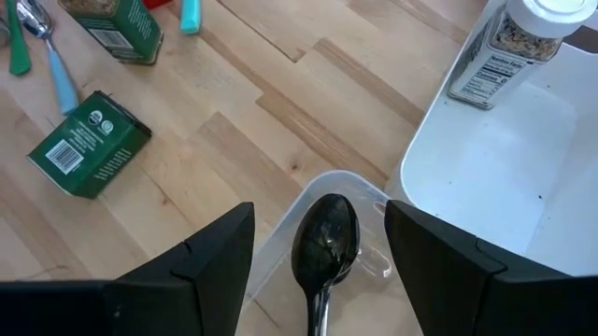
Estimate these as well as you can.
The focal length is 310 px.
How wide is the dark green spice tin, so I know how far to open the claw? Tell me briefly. Something like 8.2cm.
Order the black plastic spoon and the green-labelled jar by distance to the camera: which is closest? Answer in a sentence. The closer one is the black plastic spoon.
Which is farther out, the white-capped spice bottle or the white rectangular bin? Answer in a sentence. I think the white rectangular bin.
